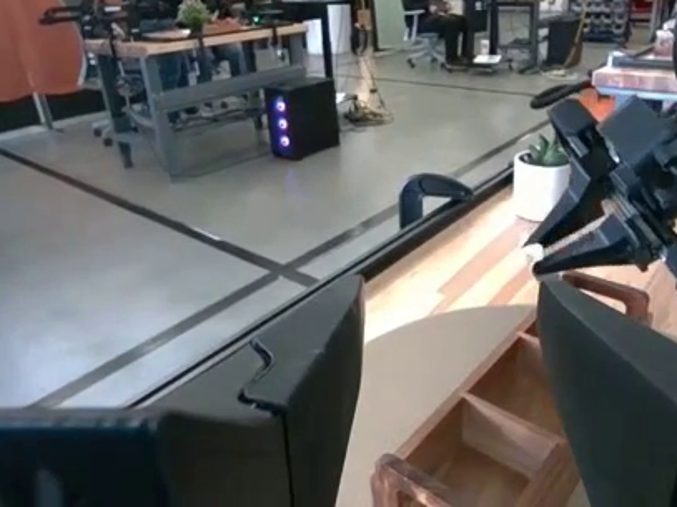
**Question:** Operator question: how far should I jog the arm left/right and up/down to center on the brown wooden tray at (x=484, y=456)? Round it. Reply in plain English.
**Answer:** Shift 1 inch right and 8 inches down.

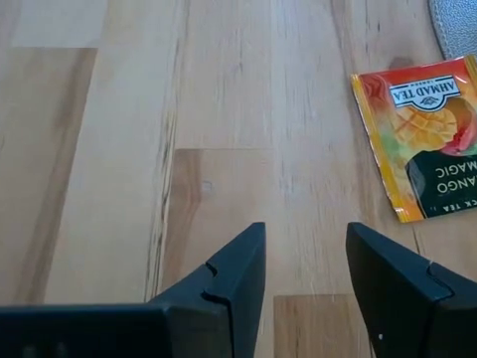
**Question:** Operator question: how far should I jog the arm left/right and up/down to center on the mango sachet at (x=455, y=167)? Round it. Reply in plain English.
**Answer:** Shift 3 inches right and 0 inches up.

